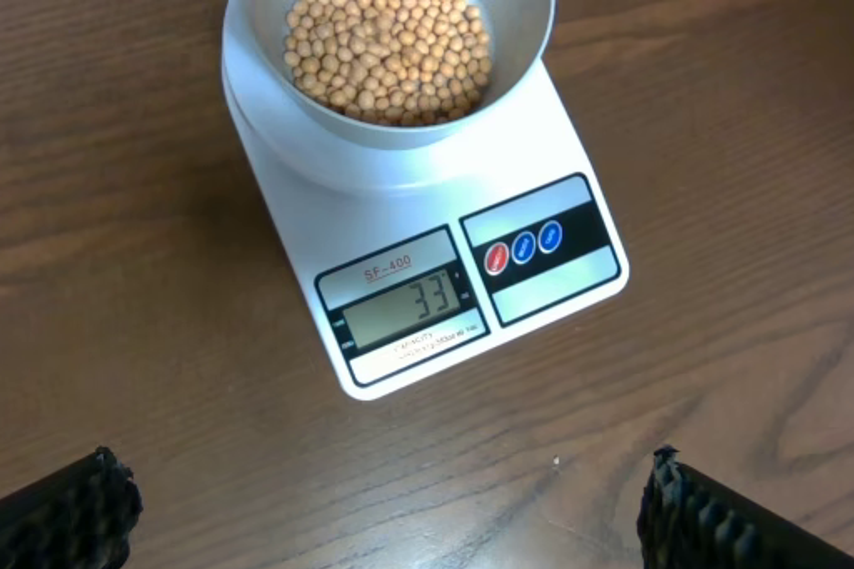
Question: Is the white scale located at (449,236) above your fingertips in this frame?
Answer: Yes

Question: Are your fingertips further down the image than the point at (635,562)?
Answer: No

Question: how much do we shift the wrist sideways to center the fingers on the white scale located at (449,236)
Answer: Right: 2.7 centimetres

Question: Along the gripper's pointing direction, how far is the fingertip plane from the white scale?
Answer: 17.1 centimetres

